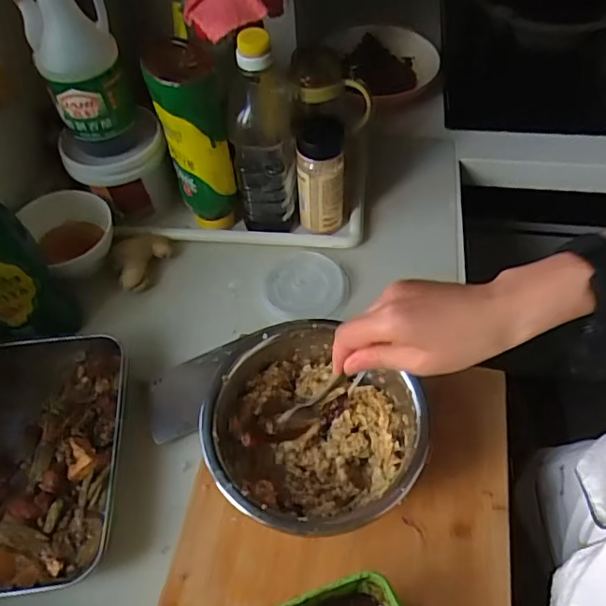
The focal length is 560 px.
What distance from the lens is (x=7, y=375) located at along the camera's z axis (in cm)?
62.3

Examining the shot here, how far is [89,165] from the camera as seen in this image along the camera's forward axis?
680mm

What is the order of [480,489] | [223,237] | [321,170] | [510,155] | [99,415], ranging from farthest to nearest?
[510,155], [223,237], [321,170], [99,415], [480,489]

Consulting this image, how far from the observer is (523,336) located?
371 mm

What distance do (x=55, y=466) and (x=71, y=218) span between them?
340mm

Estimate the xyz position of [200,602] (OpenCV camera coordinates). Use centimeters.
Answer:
(-8.9, 26.0, 48.2)

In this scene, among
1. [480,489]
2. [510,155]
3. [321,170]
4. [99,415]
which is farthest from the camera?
[510,155]

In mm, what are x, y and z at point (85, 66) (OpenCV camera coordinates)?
(-237, -258, 606)

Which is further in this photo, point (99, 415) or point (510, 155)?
point (510, 155)

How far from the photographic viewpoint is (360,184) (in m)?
0.83

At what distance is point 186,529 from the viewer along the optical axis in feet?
1.71

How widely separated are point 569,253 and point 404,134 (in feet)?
1.83

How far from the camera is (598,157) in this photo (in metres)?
0.85

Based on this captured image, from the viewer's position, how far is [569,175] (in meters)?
0.86

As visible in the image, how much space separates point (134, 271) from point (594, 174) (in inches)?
27.36

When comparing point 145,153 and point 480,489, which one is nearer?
point 480,489

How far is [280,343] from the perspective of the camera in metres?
0.55

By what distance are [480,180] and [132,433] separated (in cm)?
63.9

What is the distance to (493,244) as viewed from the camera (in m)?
1.03

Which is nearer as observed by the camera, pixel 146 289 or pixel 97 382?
pixel 97 382

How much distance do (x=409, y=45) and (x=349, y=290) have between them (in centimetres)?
53.5

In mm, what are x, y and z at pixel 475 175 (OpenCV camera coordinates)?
(270, -200, 871)

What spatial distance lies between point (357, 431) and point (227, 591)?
18.2cm
